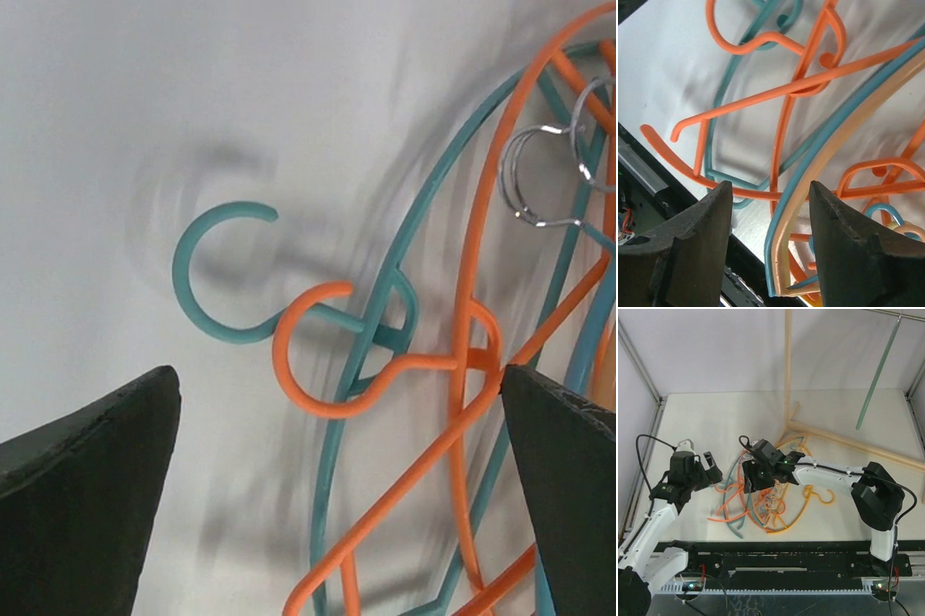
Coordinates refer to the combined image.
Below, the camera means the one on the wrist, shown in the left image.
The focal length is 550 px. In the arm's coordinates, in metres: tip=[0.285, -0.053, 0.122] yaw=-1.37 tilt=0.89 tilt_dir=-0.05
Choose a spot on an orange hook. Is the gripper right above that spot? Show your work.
Orange hook: at (283, 353)
Going straight down, the gripper lands at: (282, 346)
Gap right in the image ≈ 0.000 m
Gap up in the image ≈ -0.003 m
Image right, in the arm's axes = (cos(yaw), sin(yaw)) = (cos(-1.37), sin(-1.37)) = (0.199, -0.980)
Image up, in the arm's axes = (-sin(yaw), cos(yaw)) = (0.980, 0.199)
Move = gap right * image right + gap up * image up = 0.000 * (0.199, -0.980) + (-0.003) * (0.980, 0.199) = (-0.003, -0.001) m
New position = tip + move = (0.285, -0.053) + (-0.003, -0.001) = (0.282, -0.054) m
Length of the move = sqrt((-0.003)^2 + (-0.001)^2) = 0.003 m
Lined up (within 0.02 m)? 0.003 < 0.02, so yes
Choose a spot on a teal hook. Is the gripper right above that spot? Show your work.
Teal hook: at (183, 272)
Going straight down, the gripper lands at: (282, 346)
Gap right in the image ≈ -0.040 m
Gap up in the image ≈ 0.031 m
Image right, in the arm's axes = (cos(yaw), sin(yaw)) = (cos(-1.37), sin(-1.37)) = (0.199, -0.980)
Image up, in the arm's axes = (-sin(yaw), cos(yaw)) = (0.980, 0.199)
Move = gap right * image right + gap up * image up = -0.040 * (0.199, -0.980) + 0.031 * (0.980, 0.199) = (0.022, 0.045) m
New position = tip + move = (0.285, -0.053) + (0.022, 0.045) = (0.307, -0.008) m
Length of the move = sqrt(0.022^2 + 0.045^2) = 0.050 m
Lined up (within 0.02 m)? 0.050 >= 0.02, so no
